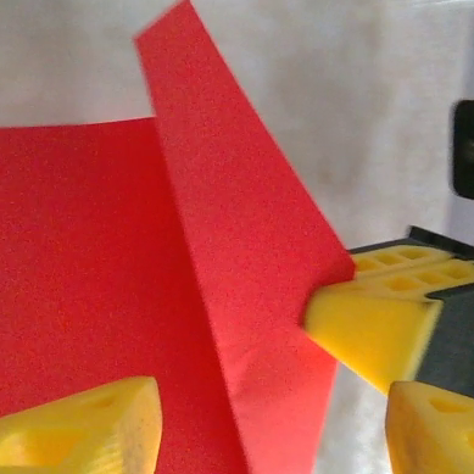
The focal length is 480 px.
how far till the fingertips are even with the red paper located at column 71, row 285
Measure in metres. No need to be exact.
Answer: 0.07 m
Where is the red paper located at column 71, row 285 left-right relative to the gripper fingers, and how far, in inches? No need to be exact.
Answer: Left 3 in
